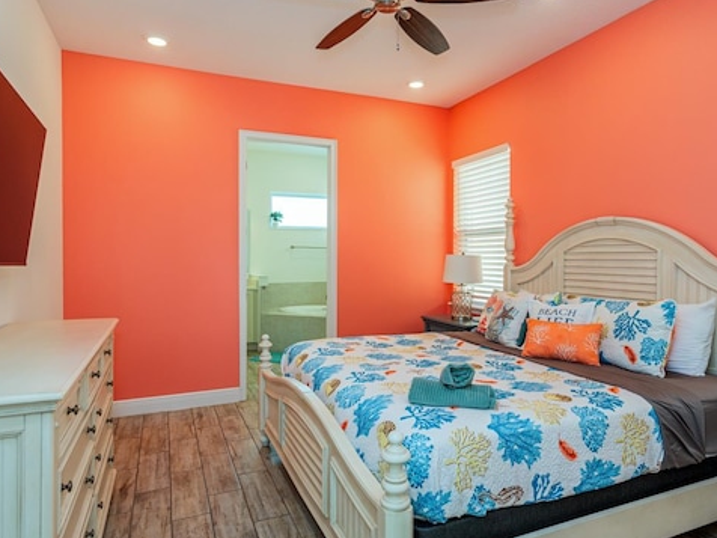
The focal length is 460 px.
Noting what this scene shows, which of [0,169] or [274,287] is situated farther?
[274,287]

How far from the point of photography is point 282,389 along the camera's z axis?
260cm

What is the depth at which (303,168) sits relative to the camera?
6.62m

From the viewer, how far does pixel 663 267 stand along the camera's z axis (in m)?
2.65

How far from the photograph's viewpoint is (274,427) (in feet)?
9.27

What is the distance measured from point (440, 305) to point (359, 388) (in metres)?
2.98

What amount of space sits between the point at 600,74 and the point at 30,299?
392cm

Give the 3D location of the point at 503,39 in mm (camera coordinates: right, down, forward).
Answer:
(1043, -1642, 3277)

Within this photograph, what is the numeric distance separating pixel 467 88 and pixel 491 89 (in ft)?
0.71

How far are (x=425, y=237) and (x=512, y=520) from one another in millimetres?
3394

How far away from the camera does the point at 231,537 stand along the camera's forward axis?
7.00 ft

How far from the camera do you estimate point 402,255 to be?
468 centimetres

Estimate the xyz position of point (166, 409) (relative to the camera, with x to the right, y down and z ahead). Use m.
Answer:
(-1.57, 1.14, 3.82)

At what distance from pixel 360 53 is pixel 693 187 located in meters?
2.41

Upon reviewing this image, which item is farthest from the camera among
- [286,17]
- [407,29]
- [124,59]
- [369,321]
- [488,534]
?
[369,321]

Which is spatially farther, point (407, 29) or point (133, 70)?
point (133, 70)

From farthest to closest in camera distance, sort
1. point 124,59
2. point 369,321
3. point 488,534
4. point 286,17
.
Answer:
point 369,321, point 124,59, point 286,17, point 488,534

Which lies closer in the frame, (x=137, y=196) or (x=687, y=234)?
(x=687, y=234)

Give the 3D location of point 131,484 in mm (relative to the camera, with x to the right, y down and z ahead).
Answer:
(-1264, 1202, 2613)

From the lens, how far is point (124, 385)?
3.73m

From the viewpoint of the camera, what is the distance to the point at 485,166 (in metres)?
4.35

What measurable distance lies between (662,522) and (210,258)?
347 centimetres

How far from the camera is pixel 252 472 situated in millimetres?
2750
